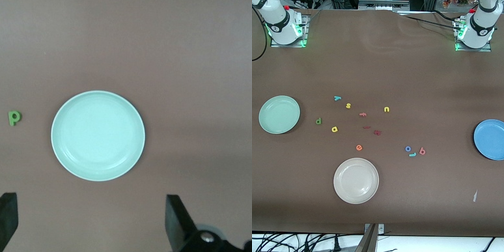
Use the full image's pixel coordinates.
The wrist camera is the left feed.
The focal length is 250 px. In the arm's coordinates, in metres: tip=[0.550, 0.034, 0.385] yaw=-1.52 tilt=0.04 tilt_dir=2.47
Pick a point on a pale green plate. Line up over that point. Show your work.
Pale green plate: pixel (98, 135)
Where the gripper would land: (108, 110)
Gap right in the image: about -0.023 m
Gap up in the image: about -0.057 m
Image right, in the arm's axes = (cos(yaw), sin(yaw)) = (cos(-1.52), sin(-1.52)) = (0.051, -0.999)
Image up, in the arm's axes = (-sin(yaw), cos(yaw)) = (0.999, 0.051)
Move = gap right * image right + gap up * image up = -0.023 * (0.051, -0.999) + (-0.057) * (0.999, 0.051) = (-0.058, 0.020) m
Goal = tip + move = (0.550, 0.034) + (-0.058, 0.020) = (0.492, 0.054) m
Distance to move = sqrt((-0.058)^2 + 0.020^2) = 0.061 m
Lined up already (within 0.02 m)? 0.061 >= 0.02, so no
